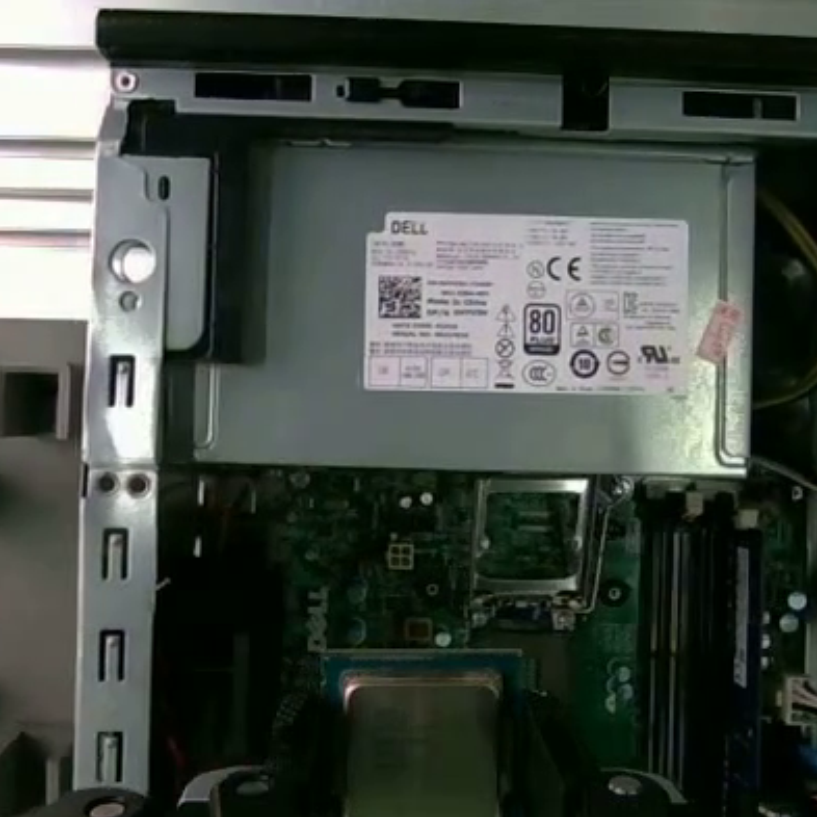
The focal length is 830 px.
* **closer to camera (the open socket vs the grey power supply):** The grey power supply
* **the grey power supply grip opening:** 10.9 centimetres
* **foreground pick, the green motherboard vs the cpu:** The cpu
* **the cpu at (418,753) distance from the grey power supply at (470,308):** 9.9 centimetres
